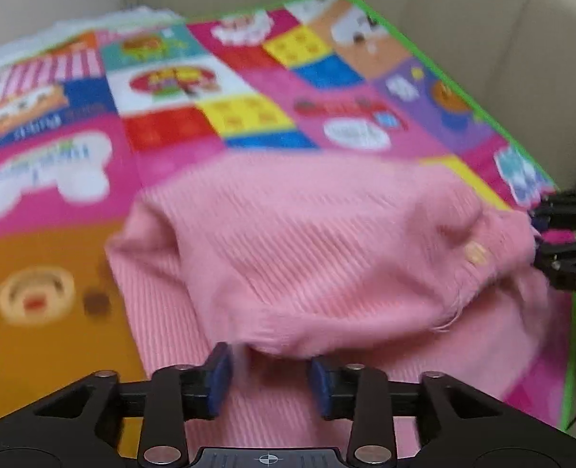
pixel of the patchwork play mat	x=27, y=284
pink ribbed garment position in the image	x=314, y=255
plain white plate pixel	not found
